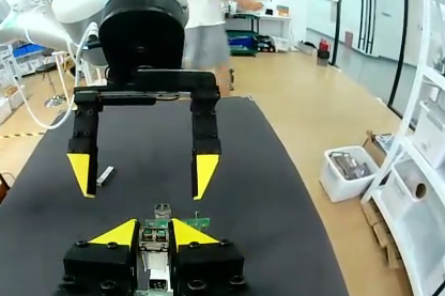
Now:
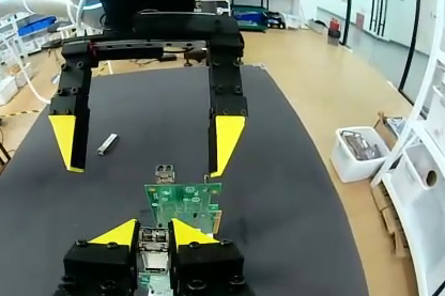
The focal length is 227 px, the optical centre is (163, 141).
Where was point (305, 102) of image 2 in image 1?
[294, 124]
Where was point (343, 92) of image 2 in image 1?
[332, 112]
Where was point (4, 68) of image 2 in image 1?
out of view
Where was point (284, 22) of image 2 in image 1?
[273, 46]
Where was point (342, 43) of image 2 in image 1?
[331, 63]
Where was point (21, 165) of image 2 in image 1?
[23, 190]
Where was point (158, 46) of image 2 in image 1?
[152, 96]
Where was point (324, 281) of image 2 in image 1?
[308, 294]
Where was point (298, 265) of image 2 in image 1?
[283, 280]
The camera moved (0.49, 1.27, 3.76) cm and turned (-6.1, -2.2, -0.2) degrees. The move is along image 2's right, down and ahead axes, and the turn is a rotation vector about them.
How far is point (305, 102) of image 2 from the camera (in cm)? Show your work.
Match in image 1: (294, 124)
Lens distortion: too large to triangulate
Estimated depth ~ 171.4 cm
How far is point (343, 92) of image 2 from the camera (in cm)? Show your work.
Match in image 1: (332, 112)
Lens distortion: too large to triangulate
Estimated depth ~ 175.7 cm
